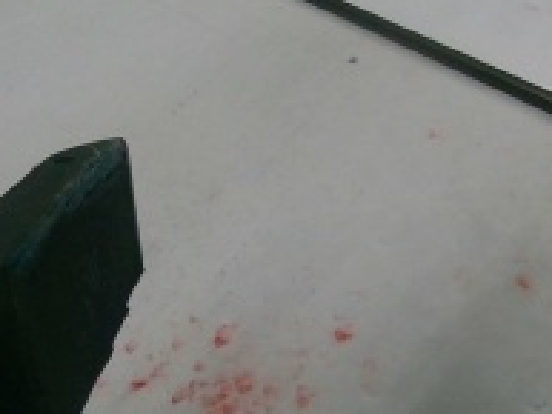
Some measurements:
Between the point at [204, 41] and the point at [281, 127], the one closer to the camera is the point at [281, 127].
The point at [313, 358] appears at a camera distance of 15.3 centimeters.
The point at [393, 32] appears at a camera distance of 20.3 centimeters.
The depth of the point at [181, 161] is 20.5 centimeters.
